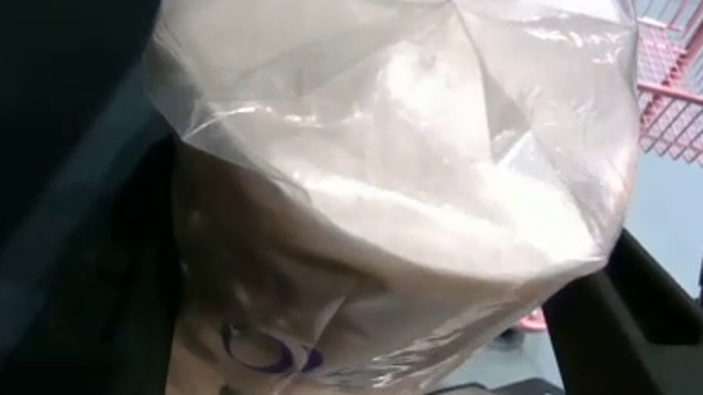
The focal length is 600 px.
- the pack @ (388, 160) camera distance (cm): 7.8
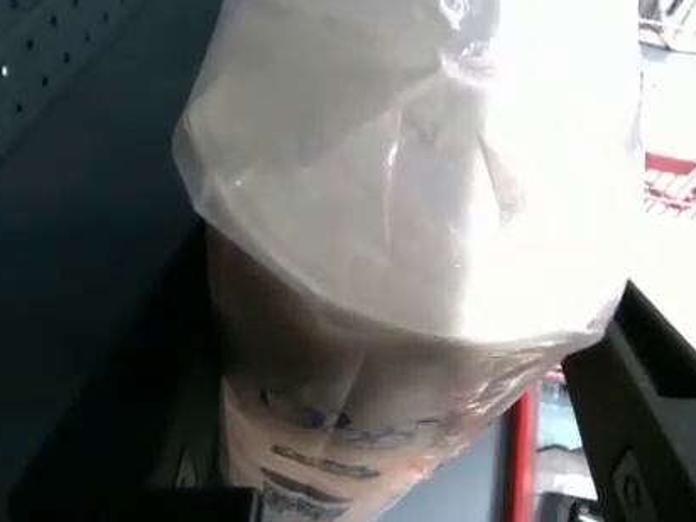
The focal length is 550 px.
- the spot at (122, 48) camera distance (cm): 35.8
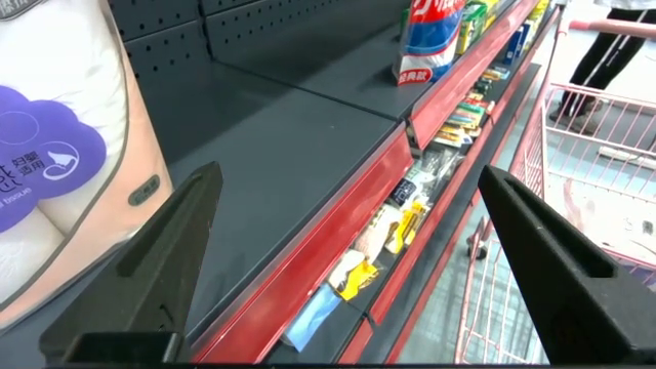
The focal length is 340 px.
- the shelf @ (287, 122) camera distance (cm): 34.6
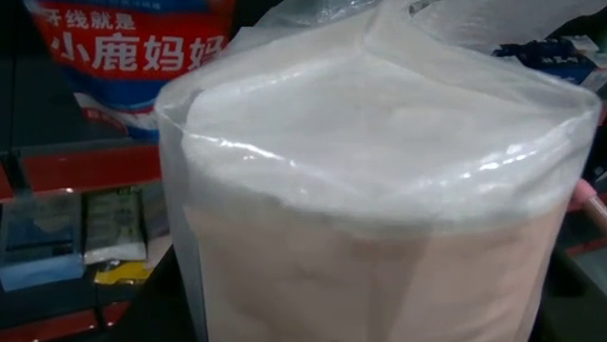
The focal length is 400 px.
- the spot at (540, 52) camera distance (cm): 58.5
